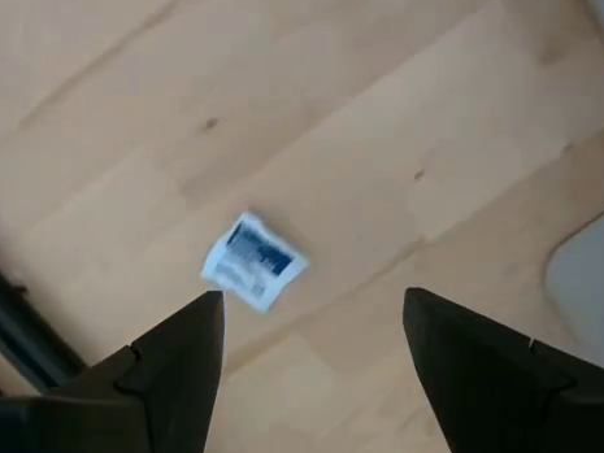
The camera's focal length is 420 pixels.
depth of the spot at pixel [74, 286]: 23.6 cm.
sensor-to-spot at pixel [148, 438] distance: 5.9 cm.
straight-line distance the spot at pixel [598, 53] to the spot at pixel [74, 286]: 31.6 cm.
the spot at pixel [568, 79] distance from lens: 23.6 cm.
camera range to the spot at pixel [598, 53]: 23.3 cm.
